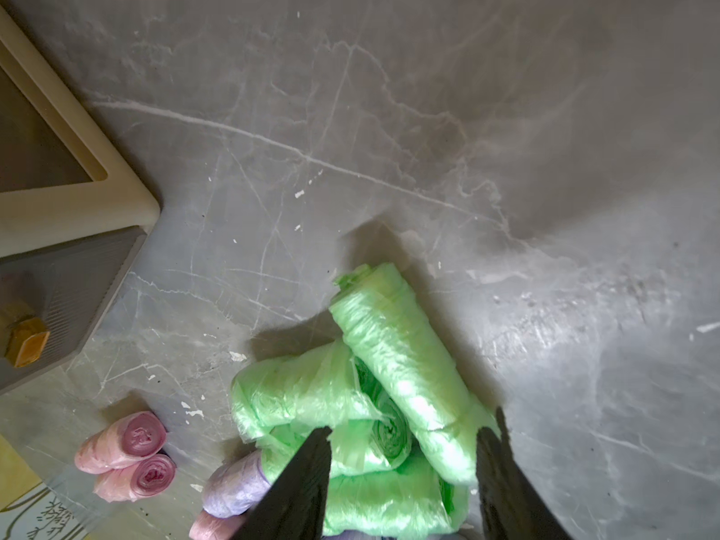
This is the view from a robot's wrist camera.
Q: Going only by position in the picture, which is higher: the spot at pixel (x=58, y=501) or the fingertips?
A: The fingertips
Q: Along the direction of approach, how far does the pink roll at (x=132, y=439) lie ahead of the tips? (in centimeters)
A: 12.1 centimeters
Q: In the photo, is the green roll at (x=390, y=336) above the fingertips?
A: Yes
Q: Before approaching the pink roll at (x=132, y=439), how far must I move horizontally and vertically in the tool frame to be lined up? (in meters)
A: Left by 0.245 meters; down by 0.167 meters
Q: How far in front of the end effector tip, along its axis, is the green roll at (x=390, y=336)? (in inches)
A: 1.8 inches
